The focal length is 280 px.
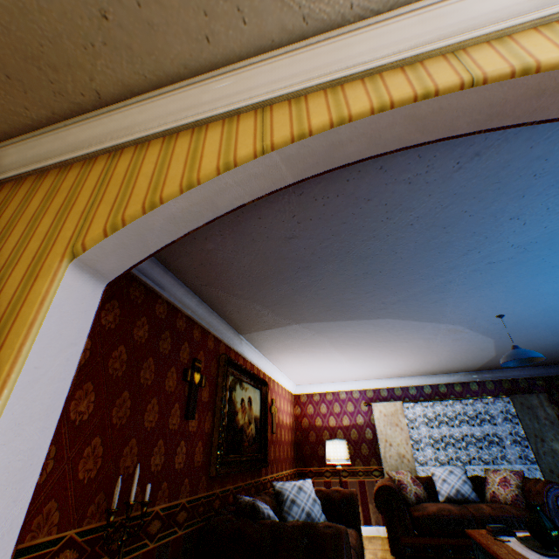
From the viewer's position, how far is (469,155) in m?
1.78

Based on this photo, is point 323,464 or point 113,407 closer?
point 113,407

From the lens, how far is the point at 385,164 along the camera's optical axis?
6.00 ft

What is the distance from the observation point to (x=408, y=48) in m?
1.16

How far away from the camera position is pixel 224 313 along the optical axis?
12.2 ft

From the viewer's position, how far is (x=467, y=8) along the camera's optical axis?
1128 millimetres

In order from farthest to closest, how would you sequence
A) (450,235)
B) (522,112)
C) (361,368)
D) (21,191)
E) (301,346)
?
(361,368)
(301,346)
(450,235)
(21,191)
(522,112)

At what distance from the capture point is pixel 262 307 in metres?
3.59

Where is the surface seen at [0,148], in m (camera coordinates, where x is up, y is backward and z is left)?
(0.76, -1.63, 1.62)

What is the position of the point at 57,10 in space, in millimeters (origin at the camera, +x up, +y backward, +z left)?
(1115, -1160, 923)

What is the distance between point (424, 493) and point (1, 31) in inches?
313

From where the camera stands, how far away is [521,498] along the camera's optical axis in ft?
16.3

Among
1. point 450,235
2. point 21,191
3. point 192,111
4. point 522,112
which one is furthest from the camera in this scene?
point 450,235

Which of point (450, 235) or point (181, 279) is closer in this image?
point (450, 235)

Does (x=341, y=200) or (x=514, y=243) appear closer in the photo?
(x=341, y=200)

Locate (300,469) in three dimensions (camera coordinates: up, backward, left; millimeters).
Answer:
(-4774, -7023, -538)

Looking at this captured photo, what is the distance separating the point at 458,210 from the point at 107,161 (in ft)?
7.96

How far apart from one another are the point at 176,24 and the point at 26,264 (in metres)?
1.20

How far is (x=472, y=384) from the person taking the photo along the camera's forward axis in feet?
22.9

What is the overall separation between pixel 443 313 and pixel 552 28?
3.42 metres

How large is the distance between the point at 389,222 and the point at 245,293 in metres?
1.75

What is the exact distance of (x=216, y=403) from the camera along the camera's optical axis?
357cm

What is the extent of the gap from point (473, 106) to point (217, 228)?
178 centimetres
